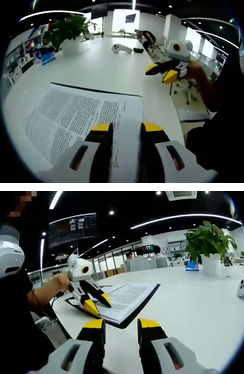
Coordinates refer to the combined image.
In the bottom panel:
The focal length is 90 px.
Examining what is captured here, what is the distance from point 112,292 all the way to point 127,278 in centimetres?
39.4

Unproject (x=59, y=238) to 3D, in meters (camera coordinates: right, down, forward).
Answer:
(-0.682, -0.483, 0.666)

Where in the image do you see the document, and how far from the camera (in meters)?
(127, 300), 0.287 meters

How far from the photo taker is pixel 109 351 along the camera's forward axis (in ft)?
0.343

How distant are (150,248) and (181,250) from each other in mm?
2415

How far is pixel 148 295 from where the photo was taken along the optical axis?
0.301 m

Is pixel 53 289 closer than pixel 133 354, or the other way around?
pixel 133 354

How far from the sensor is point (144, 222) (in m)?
3.054

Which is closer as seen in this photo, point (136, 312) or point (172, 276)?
point (136, 312)

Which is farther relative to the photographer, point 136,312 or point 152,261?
point 152,261

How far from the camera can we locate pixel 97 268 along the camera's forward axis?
5.659 m

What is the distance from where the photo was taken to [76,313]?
26.1cm

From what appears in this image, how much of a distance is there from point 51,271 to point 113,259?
4626 mm

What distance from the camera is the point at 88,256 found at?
5.472m

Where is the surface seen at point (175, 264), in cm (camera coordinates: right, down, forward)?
(172.1, -59.1, 237.1)

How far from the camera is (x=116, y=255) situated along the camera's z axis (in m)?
5.471

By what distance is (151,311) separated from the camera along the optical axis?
197 millimetres

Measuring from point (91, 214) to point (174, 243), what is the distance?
489.1 centimetres
